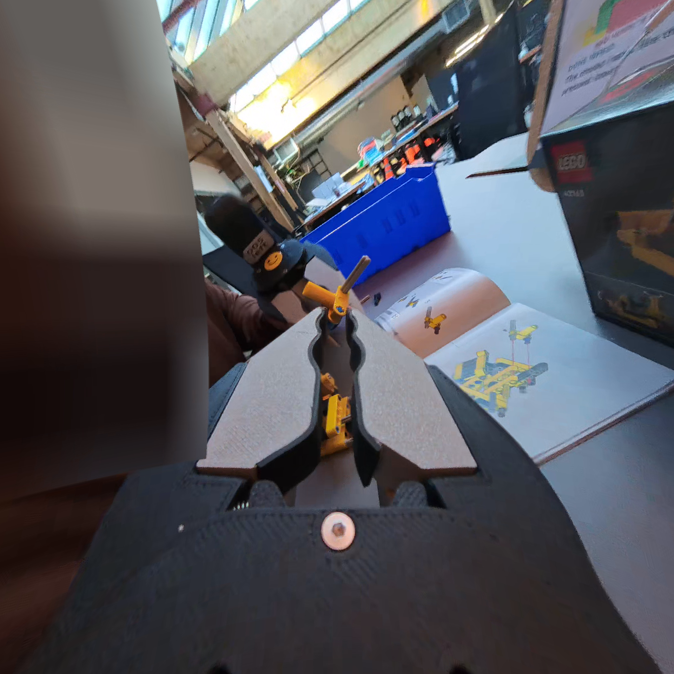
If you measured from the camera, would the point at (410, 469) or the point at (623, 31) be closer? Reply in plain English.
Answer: The point at (410, 469) is closer.
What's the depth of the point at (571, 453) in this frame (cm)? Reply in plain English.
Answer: That's 13.9 centimeters.
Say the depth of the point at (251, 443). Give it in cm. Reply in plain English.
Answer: 6.9 centimeters from the camera.
